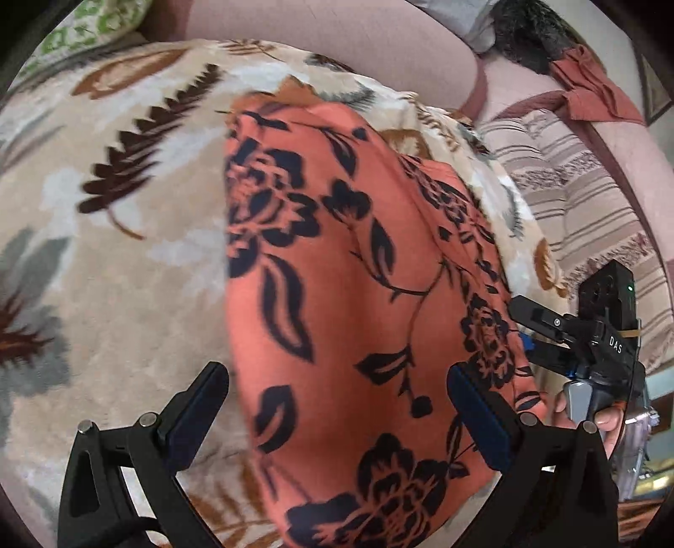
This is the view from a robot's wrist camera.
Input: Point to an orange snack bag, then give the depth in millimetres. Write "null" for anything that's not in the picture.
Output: null
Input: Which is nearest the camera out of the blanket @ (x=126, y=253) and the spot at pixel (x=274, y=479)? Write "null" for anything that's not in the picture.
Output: the spot at pixel (x=274, y=479)
